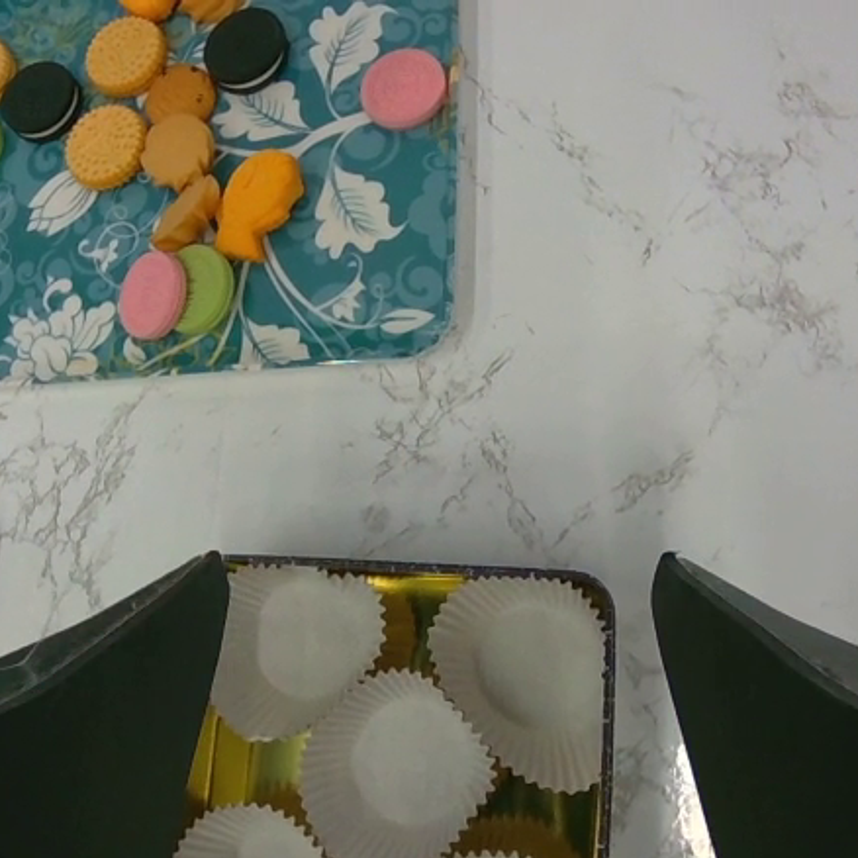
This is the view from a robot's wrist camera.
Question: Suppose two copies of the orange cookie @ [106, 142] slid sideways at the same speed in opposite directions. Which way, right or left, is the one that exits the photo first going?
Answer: Left

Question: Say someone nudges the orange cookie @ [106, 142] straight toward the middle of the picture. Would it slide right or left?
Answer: Right

